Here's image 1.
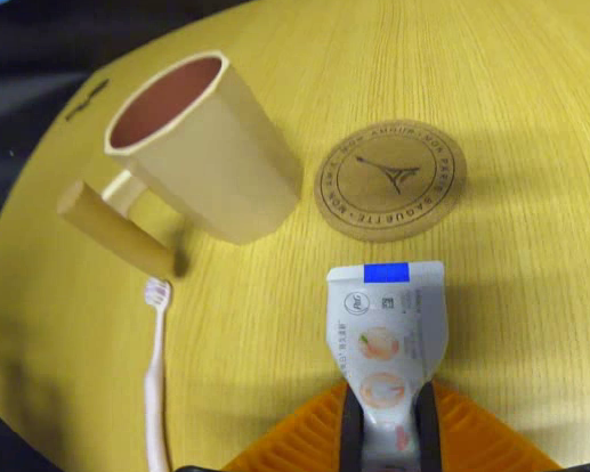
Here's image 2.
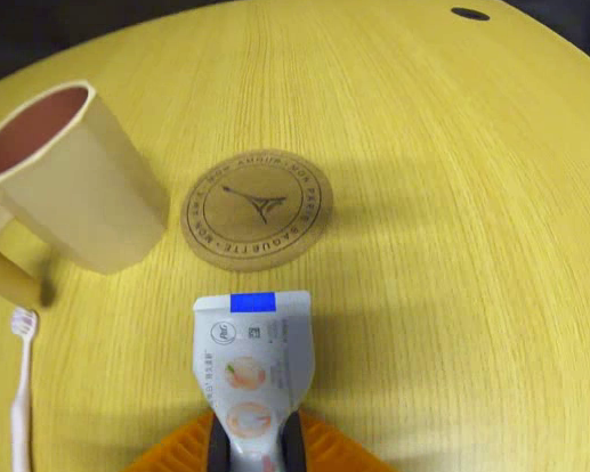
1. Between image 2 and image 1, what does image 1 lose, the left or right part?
Right.
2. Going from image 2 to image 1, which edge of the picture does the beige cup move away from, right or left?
Left.
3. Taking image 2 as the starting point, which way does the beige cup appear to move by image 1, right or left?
Right.
